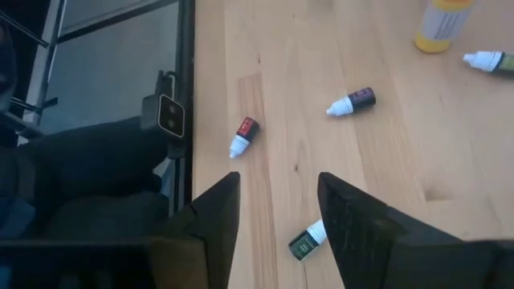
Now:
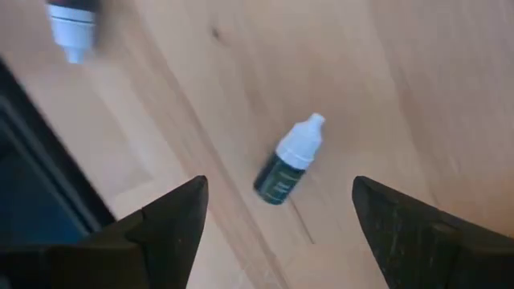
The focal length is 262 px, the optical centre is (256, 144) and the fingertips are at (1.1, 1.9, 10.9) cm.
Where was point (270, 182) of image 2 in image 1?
[299, 243]
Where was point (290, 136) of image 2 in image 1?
[316, 223]
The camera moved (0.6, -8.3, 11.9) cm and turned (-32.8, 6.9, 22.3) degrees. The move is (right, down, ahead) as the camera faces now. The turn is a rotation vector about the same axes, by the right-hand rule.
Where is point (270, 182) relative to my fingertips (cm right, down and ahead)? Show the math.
Match in image 1: (299, 243)
Lens distortion: small
Corrected for the turn = (299, 243) rotated by (32.8, -6.9, -22.3) degrees = (270, 74)
Disparity in y = 74 - 182 = -108 px
Pixels from centre = 74 - 144 = -70 px
Depth = (focal length * move down - pixels from centre * move ahead) / disparity = (262 * (-8.3) - (-70) * 11.9) / (-108) = (-2174.6 - (-833)) / (-108) = -1341.6 / (-108) = 12.4 cm
Right of the camera = (x - centre x) * depth / focal length = (270 - 256) * 12.4 / 262 = 0.7 cm
Down from the camera = (y - centre y) * depth / focal length = (182 - 144) * 12.4 / 262 = 1.8 cm
Offset = (right, down, depth) - fingertips = (0.7, 1.8, 12.4) - (1.1, 1.9, 10.9) = (-0.4, -0.1, 1.5) cm
Between the fingers? maybe
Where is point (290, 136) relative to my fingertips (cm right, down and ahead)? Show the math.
Match in image 1: (316, 223)
Lens distortion: small
Corrected for the turn = (316, 223) rotated by (32.8, -6.9, -22.3) degrees = (280, 50)
Disparity in y = 50 - 136 = -86 px
Pixels from centre = 50 - 144 = -94 px
Depth = (focal length * move down - pixels from centre * move ahead) / disparity = (262 * (-8.3) - (-94) * 11.9) / (-86) = (-2174.6 - (-1118.6)) / (-86) = -1056 / (-86) = 12.3 cm
Right of the camera = (x - centre x) * depth / focal length = (290 - 256) * 12.3 / 262 = 1.6 cm
Down from the camera = (y - centre y) * depth / focal length = (136 - 144) * 12.3 / 262 = -0.4 cm
Offset = (right, down, depth) - fingertips = (1.6, -0.4, 12.3) - (1.1, 1.9, 10.9) = (0.5, -2.3, 1.4) cm
Between the fingers? no
